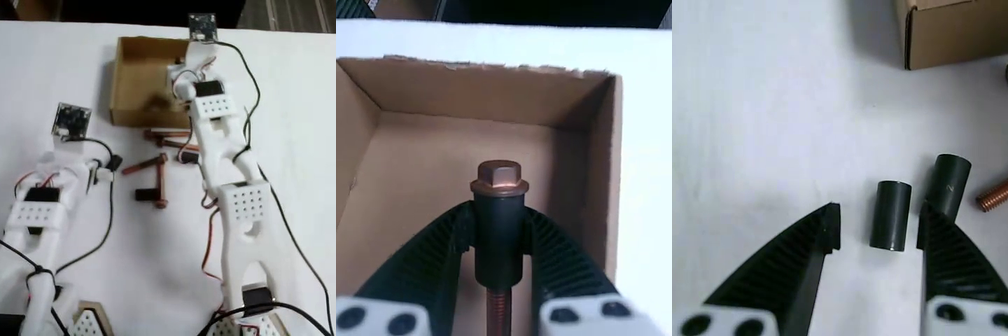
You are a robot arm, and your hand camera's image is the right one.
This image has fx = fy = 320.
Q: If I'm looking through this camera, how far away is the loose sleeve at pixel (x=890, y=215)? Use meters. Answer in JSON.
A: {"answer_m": 0.154}
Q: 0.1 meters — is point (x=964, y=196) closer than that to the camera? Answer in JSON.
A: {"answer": false}
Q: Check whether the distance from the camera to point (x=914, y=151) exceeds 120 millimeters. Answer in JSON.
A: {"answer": true}
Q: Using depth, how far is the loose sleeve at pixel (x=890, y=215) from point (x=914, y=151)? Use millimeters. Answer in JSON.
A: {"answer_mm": 42}
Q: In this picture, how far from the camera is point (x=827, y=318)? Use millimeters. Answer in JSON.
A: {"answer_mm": 162}
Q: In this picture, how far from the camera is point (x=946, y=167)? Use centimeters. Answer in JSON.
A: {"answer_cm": 15.5}
